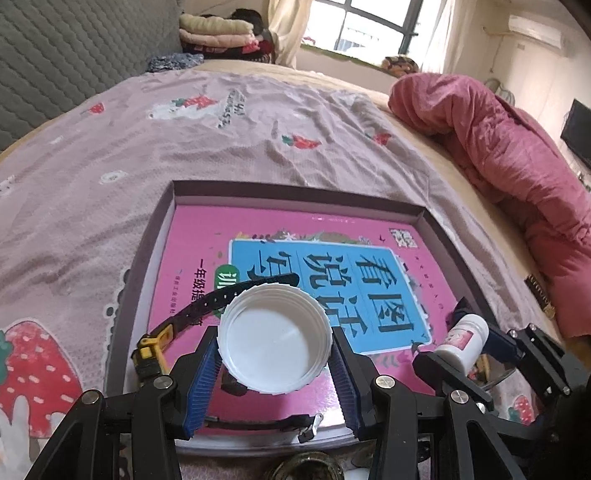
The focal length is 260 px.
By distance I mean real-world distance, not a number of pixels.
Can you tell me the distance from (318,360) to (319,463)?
0.065 m

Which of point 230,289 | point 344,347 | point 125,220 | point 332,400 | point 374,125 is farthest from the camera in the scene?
point 374,125

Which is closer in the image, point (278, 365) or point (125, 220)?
point (278, 365)

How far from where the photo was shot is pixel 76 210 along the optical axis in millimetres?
201

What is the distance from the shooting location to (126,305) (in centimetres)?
13.0

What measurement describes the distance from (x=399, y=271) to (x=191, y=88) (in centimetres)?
67.0

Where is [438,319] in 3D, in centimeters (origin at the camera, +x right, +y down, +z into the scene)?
(13.8, 7.2, 21.0)

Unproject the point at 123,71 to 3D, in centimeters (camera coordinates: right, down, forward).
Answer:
(-65.9, -70.4, 69.4)

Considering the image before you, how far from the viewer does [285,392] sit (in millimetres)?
92

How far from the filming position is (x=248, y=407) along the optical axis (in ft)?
0.421

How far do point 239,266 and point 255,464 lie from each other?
5.87 inches

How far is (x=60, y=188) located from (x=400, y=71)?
125.71 inches

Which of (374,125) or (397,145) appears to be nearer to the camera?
(397,145)

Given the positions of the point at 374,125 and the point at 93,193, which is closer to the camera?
the point at 93,193

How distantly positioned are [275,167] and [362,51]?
11.766ft

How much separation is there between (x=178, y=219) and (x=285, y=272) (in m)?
0.116

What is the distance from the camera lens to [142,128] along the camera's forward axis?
36.8 centimetres

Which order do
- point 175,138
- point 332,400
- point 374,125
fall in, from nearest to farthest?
point 332,400, point 175,138, point 374,125

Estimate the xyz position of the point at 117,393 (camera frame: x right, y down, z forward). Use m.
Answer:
(-0.095, 0.080, 0.095)

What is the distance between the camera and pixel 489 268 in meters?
0.304

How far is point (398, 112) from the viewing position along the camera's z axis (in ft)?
2.994

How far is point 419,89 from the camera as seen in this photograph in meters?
0.765

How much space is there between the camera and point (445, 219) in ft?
1.271
